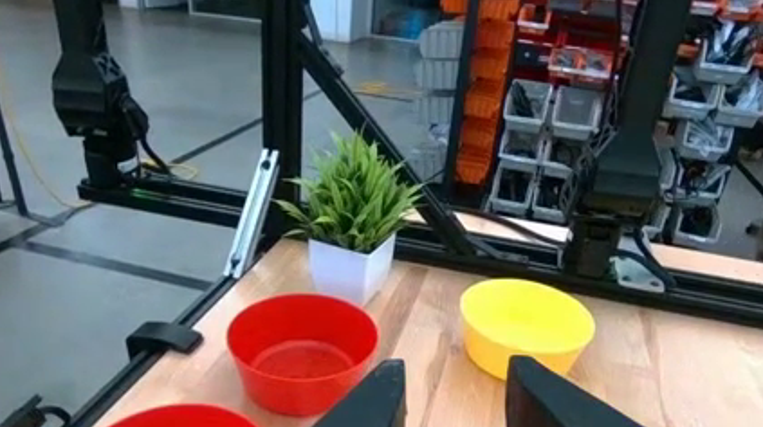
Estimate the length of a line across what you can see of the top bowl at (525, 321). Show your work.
Physical size ≈ 11.6 cm
Opposite edges: (464, 332), (594, 321)
Apparent size = √((594 - 464)² + (332 - 321)²) = 130 px
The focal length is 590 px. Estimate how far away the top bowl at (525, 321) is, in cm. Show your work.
Distance = focal length × physical size / apparent size = 590 × 11.6 / 130 = 52.6 cm
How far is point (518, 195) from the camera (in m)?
2.31
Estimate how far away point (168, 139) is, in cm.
302.0
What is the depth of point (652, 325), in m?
0.60
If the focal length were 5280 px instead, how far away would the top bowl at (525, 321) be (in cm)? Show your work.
Distance = focal length × physical size / apparent size = 5280 × 11.6 / 130 = 471.1 cm
